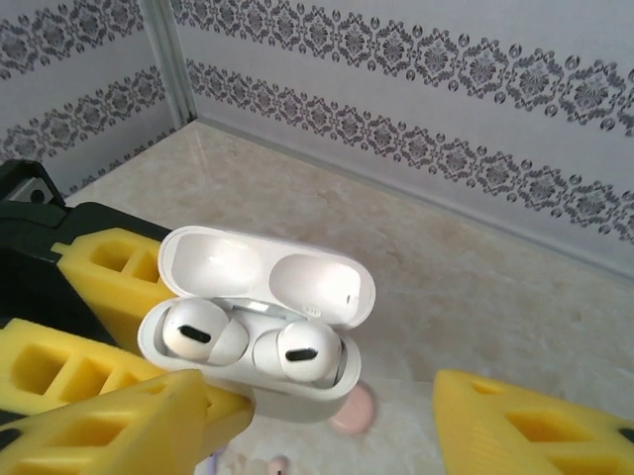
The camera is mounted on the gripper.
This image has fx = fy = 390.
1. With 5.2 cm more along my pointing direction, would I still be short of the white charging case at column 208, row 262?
No
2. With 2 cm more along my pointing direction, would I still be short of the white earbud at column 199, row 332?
No
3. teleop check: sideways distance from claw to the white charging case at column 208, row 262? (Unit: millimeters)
31 mm left
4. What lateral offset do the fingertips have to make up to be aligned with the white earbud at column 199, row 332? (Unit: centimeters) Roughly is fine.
3 cm left
